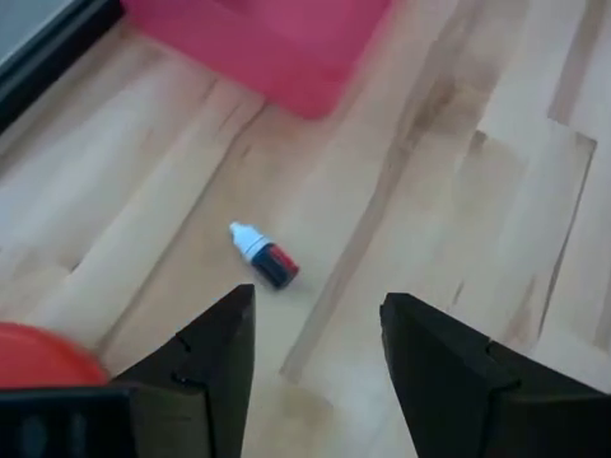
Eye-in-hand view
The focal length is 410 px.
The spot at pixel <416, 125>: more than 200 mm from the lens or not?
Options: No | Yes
Yes
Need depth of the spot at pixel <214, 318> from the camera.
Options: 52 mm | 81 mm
81 mm
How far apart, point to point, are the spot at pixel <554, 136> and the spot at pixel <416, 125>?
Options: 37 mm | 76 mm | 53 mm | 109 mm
109 mm
